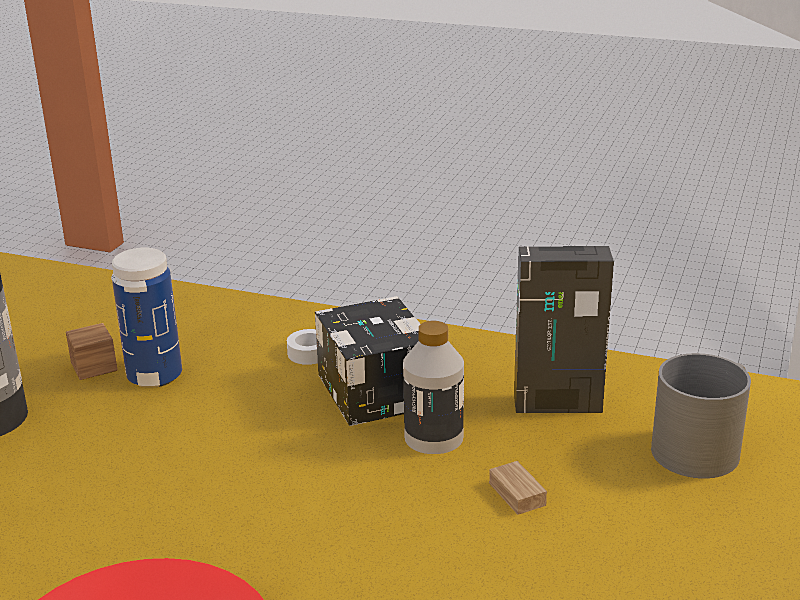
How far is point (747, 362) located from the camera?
277.0 cm

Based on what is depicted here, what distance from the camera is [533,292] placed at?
46.14 inches

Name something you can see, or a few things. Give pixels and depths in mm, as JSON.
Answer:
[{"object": "cube", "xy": [91, 351], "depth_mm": 1309}, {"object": "block", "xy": [517, 487], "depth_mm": 1095}]

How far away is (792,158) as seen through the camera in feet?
13.090

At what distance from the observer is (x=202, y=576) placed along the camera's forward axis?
0.988 m

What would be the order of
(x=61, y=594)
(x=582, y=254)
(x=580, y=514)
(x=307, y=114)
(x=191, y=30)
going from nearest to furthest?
(x=61, y=594), (x=580, y=514), (x=582, y=254), (x=307, y=114), (x=191, y=30)

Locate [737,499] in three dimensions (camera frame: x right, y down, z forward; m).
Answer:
(0.325, 0.192, 1.100)

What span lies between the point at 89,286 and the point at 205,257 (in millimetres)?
1835

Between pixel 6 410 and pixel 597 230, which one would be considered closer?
pixel 6 410

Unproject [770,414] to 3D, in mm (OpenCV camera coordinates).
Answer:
(398, 123, 1229)

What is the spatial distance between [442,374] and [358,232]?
2386 mm

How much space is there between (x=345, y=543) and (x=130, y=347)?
0.376 meters

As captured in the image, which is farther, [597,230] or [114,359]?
[597,230]

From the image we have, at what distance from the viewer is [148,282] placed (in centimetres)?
123.9

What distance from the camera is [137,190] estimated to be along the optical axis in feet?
12.594

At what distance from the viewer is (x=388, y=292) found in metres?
3.137

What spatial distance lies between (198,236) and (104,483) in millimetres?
2404

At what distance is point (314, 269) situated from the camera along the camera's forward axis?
10.740ft
